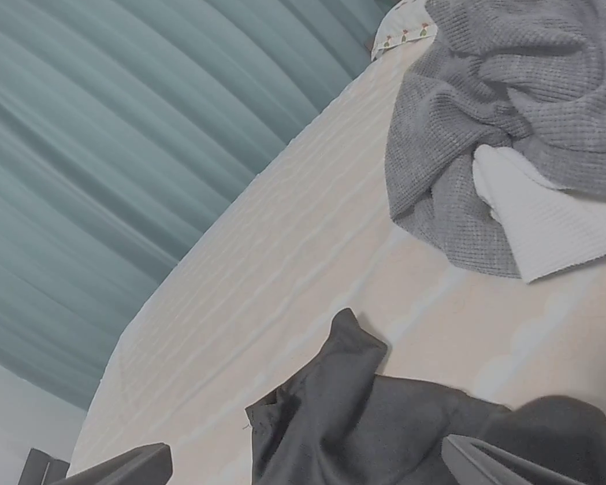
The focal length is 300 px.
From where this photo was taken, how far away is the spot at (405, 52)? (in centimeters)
71.3 centimeters.
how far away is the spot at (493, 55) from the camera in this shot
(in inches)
6.0 inches.
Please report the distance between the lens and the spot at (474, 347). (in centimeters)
15.4 centimeters.
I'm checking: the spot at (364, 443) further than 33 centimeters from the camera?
No.
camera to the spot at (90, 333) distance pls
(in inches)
60.0 inches.
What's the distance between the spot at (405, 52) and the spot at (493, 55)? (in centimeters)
69.6 centimeters.
